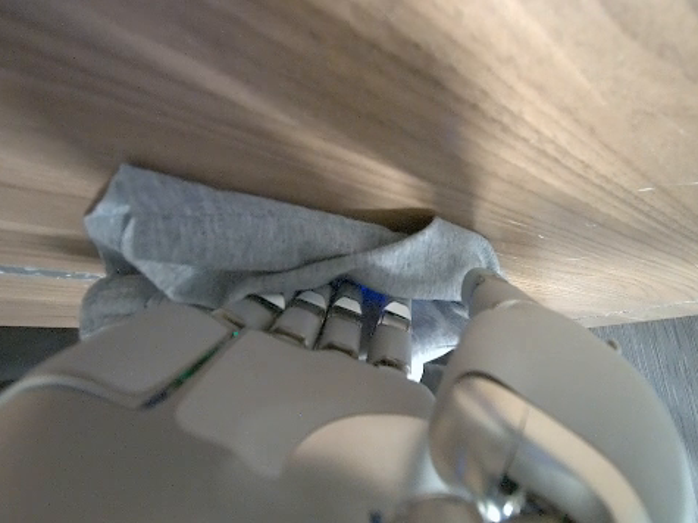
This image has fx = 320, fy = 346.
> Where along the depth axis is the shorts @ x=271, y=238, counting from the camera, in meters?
Depth: 0.109m.
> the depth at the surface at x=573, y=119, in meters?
Maybe 0.098m.
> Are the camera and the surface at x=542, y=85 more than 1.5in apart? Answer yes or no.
Yes
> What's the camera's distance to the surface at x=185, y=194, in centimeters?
10.0cm.
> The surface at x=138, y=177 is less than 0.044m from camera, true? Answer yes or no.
No
